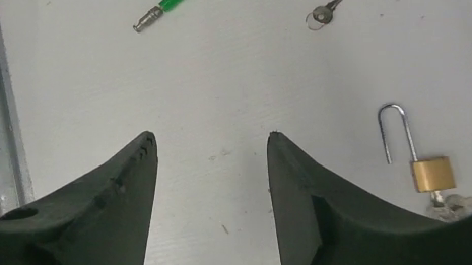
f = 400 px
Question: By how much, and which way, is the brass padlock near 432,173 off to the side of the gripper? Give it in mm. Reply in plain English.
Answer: The lateral offset of the brass padlock near 432,173 from the gripper fingertips is 181 millimetres right.

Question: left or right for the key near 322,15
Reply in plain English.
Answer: To bring the tool in line with the key near 322,15, nudge it right.

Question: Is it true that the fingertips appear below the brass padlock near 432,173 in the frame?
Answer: No.

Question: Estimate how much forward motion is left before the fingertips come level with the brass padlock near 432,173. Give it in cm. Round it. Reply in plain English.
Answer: Along where the gripper points, the separation between its tips and the brass padlock near 432,173 is 8 centimetres.

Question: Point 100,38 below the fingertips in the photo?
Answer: No.

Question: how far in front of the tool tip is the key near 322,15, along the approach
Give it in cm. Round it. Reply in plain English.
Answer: The approach depth from the fingertips to the key near 322,15 is about 21 centimetres.

